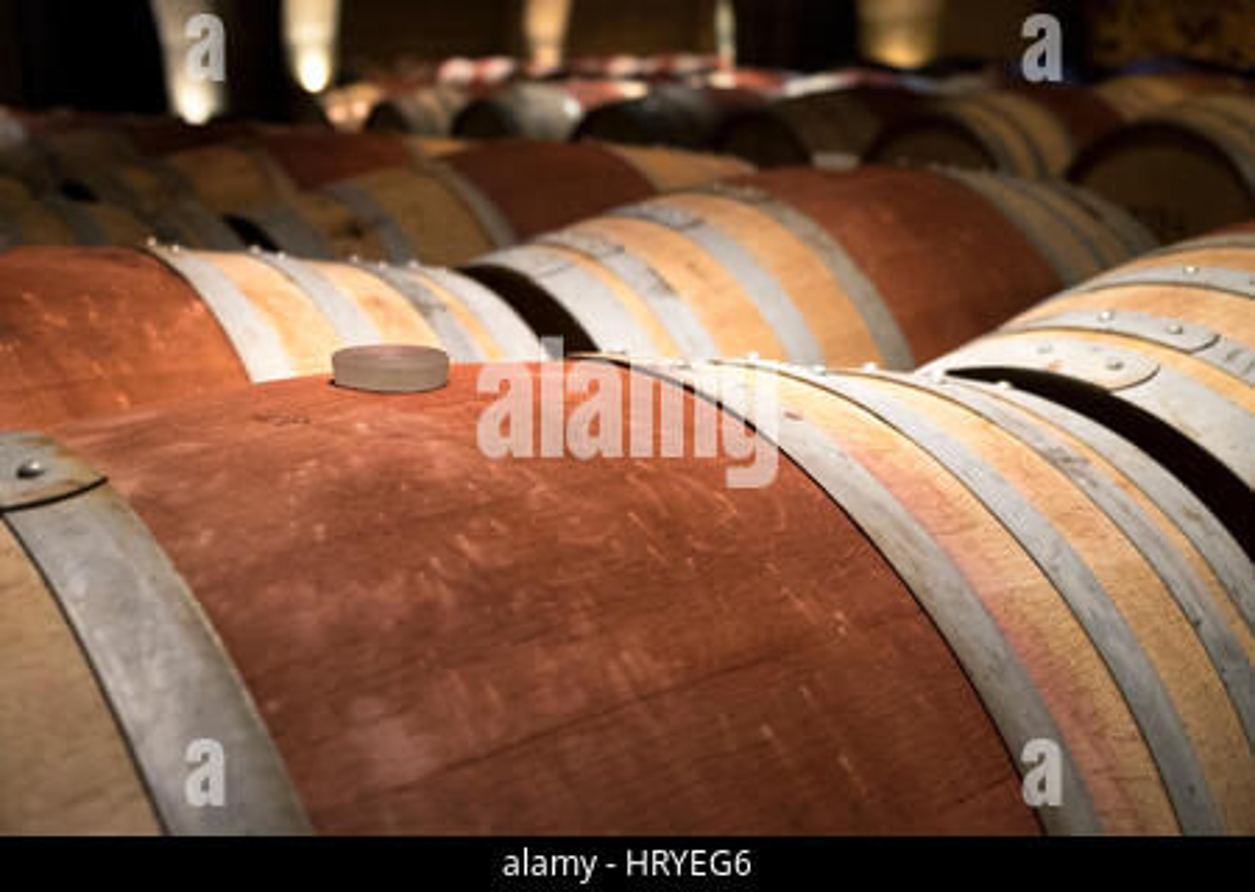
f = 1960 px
Measured from the camera, the closer of the silver metal band seen at column 924, row 586 and the red-stained wood barrel seen at column 812, row 263 is the silver metal band.
